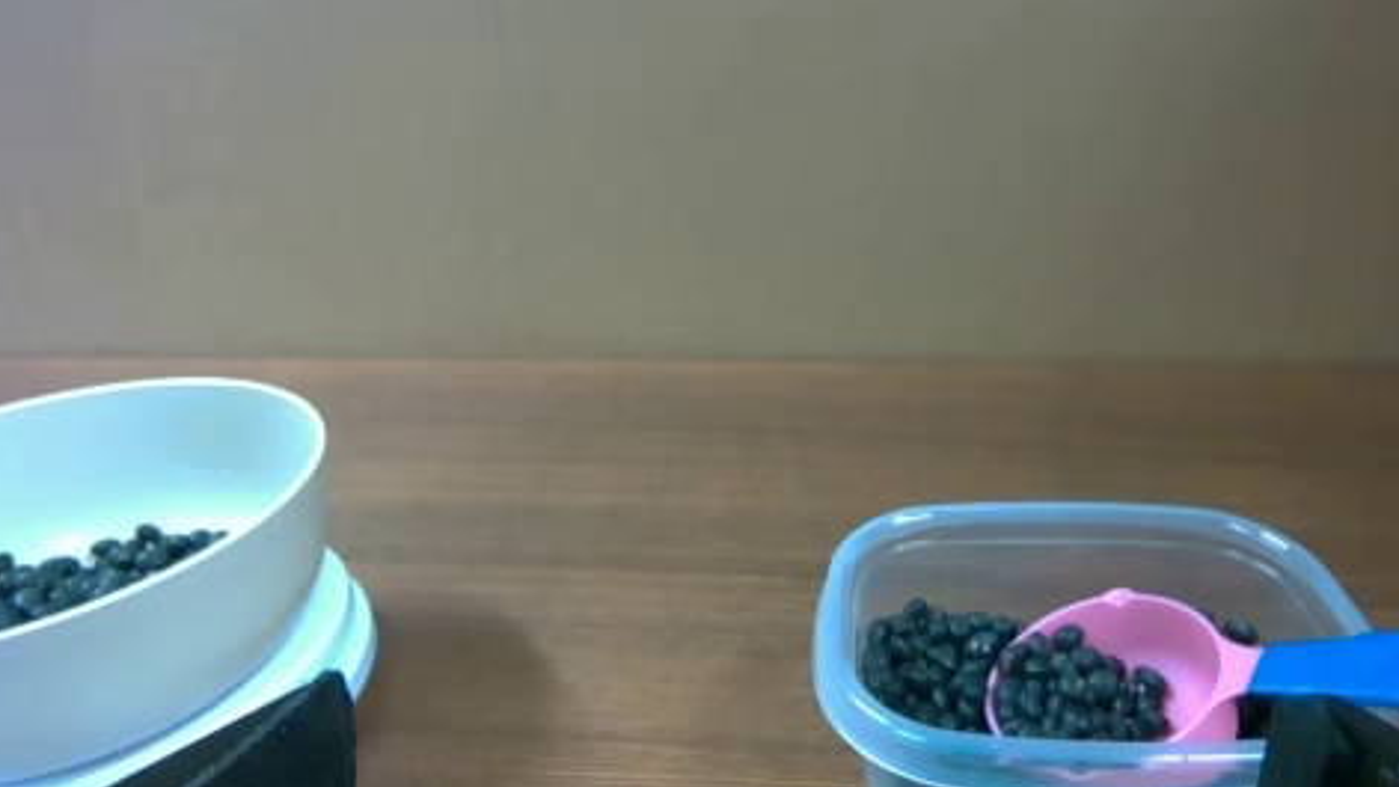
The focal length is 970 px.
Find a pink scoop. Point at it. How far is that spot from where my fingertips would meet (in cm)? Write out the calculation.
Where the fingertips would meet: pixel (819, 738), depth: about 9.5 cm
Pink scoop: pixel (1145, 628), depth: about 32.1 cm
Ahead = object depth - fingertip depth = 32.1 - 9.5 = 22.6 cm
Right of the fingertips: about 10.8 cm
Down from the fingertips: about 4.7 cm
Distance = sqrt(ahead^2 + right^2 + down^2) = sqrt(22.6^2 + 10.8^2 + 4.7^2) = 25.5 cm
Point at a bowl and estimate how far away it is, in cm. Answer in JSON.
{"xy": [37, 476], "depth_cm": 36.4}
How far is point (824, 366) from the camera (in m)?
0.624
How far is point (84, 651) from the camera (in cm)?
25.4
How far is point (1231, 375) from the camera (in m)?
0.607
